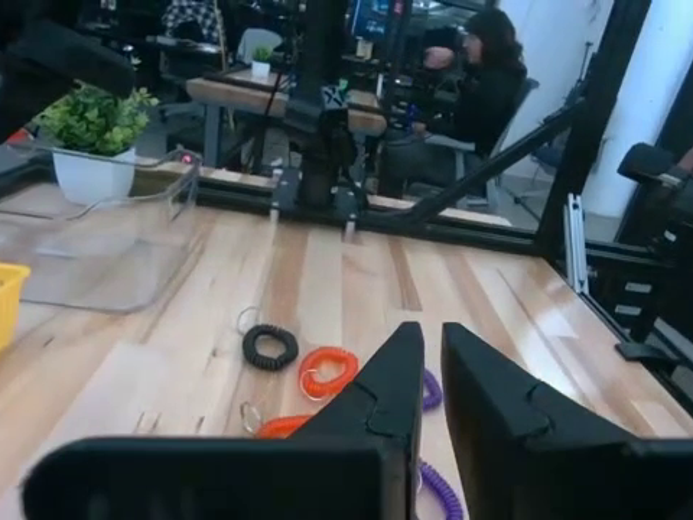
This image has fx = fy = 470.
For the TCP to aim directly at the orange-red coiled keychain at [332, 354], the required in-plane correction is 6 cm left and 15 cm down.
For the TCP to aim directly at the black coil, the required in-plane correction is 11 cm left and 14 cm down.
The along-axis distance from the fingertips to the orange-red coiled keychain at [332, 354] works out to 25 cm.
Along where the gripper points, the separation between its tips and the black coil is 22 cm.
